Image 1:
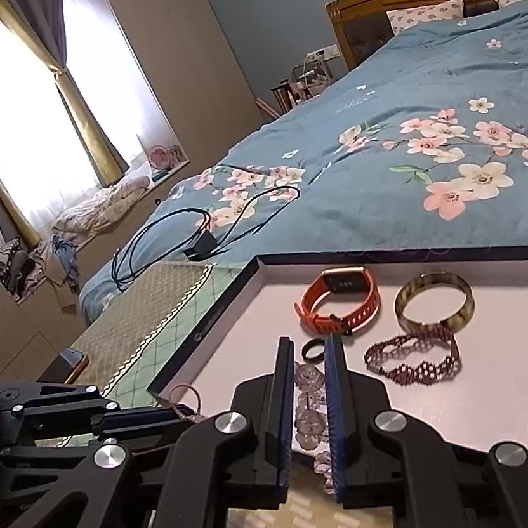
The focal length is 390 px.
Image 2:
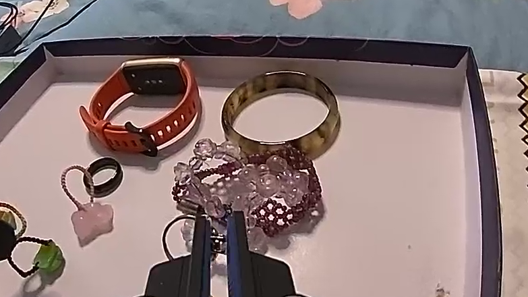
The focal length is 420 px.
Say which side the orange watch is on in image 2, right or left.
Left
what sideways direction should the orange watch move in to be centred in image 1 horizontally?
Left
